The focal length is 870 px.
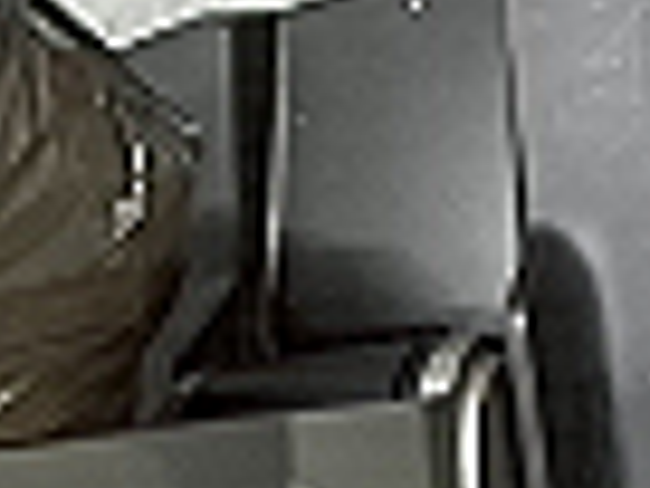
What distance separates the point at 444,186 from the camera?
50.7 centimetres

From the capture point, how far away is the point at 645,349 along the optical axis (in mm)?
386

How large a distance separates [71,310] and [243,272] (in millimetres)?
203

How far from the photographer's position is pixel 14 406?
0.357 m

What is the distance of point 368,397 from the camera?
0.377m

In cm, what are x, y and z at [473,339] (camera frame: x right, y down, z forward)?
(6.7, 4.3, 38.4)

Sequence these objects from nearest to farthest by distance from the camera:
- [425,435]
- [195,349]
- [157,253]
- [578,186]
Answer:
[425,435], [157,253], [578,186], [195,349]

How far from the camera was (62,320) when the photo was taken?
14.08 inches

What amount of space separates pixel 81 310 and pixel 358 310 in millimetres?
200

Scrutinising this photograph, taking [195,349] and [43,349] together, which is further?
[195,349]

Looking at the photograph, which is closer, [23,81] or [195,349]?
[23,81]

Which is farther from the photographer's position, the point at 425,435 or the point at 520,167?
the point at 520,167

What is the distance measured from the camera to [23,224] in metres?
0.343

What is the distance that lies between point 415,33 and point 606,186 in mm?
195

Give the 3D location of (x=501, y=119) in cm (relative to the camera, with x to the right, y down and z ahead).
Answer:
(10.3, -7.2, 49.3)

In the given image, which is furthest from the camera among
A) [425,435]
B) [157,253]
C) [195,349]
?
[195,349]

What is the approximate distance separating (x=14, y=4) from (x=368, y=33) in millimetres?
270

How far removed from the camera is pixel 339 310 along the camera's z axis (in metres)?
0.534

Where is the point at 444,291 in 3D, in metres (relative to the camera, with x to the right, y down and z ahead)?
(0.068, 0.027, 0.487)

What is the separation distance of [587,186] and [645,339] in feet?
0.270

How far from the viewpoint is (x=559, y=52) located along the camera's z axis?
44.2 cm

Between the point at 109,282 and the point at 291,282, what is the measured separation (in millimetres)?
207

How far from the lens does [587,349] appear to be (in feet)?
1.310
